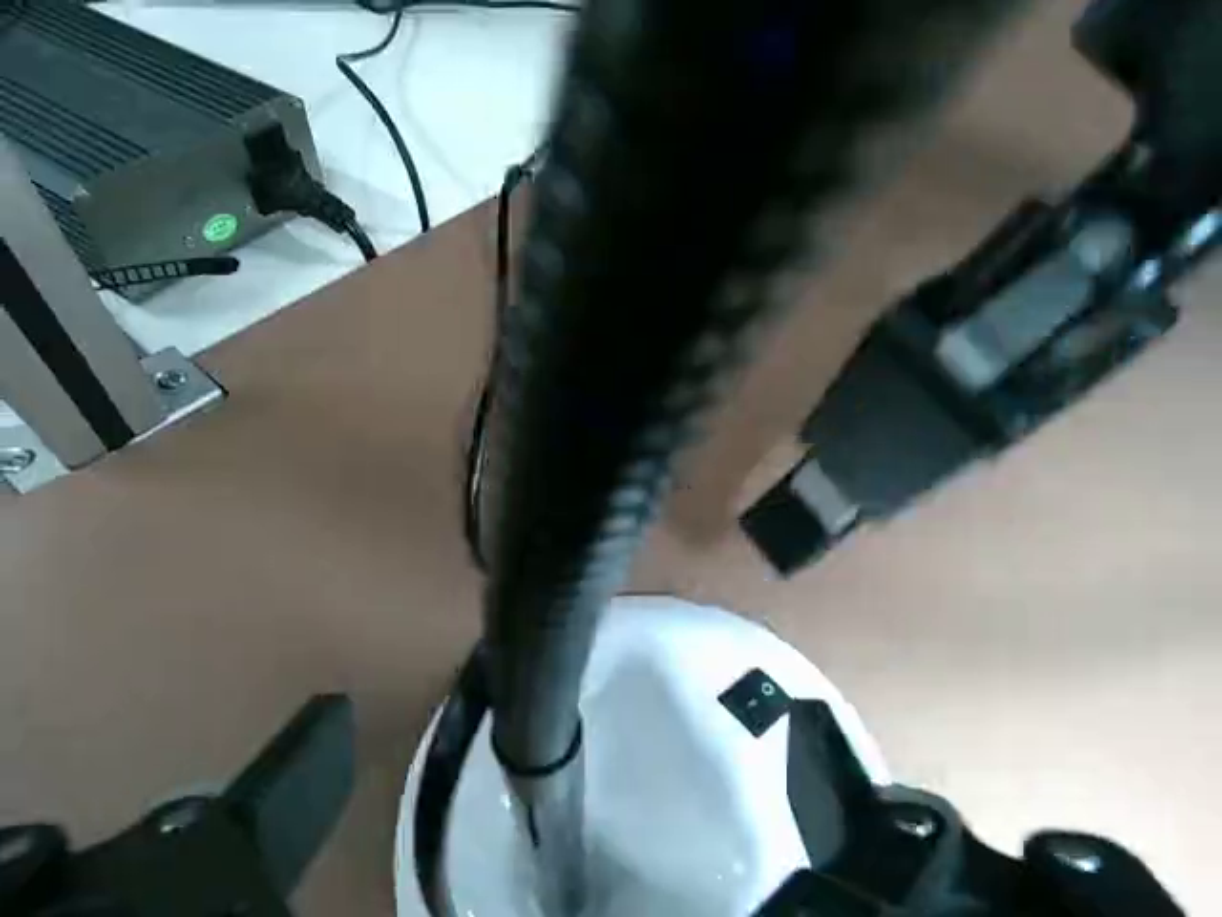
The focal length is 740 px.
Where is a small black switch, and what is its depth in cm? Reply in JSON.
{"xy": [753, 703], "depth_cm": 22.1}
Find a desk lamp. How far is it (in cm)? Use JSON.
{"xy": [707, 822], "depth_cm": 20.2}
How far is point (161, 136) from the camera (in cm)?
35.9
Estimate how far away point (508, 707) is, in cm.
8.5
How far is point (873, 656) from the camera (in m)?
0.25
